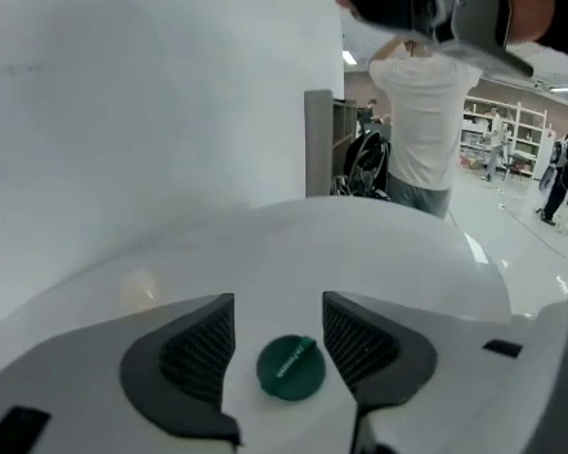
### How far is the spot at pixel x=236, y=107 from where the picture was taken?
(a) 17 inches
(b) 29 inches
(a)

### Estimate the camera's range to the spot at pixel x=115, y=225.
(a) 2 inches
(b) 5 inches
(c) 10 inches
(c)

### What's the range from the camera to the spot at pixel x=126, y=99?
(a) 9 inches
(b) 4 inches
(a)

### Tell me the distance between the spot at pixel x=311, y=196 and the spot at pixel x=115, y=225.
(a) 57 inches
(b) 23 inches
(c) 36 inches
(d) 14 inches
(c)

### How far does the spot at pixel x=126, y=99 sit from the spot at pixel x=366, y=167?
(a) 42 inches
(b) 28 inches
(a)

